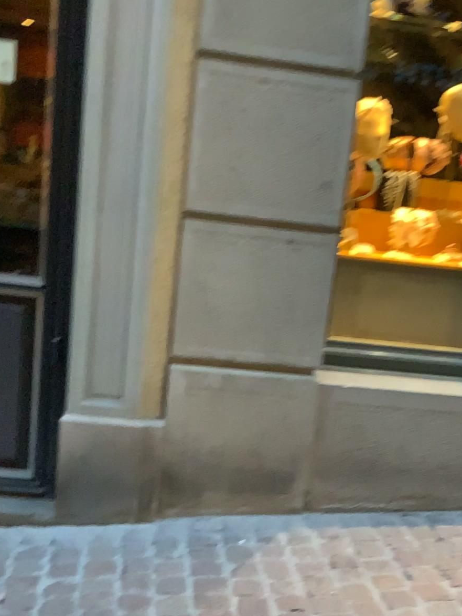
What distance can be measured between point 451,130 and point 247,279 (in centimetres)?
117

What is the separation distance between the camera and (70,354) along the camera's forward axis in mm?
2759

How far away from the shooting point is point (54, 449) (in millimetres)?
2810

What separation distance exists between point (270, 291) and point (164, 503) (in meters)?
0.81

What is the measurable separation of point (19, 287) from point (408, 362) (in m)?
1.39

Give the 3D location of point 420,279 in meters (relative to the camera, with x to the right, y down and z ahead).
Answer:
(0.72, -0.11, 3.17)

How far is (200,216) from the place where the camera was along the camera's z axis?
274cm

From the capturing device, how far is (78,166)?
2701 mm

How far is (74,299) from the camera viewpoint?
2735 millimetres

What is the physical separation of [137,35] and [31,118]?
0.44 m

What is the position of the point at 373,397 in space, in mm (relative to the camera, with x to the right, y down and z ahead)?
(490, 310, 2864)

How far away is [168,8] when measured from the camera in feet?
8.53

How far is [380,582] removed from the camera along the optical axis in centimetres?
242

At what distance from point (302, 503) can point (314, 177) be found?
1123mm

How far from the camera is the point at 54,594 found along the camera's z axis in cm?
233

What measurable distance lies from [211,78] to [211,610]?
159cm

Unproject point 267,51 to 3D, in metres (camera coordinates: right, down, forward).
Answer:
(0.11, -0.79, 2.66)

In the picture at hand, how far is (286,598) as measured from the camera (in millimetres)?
2321
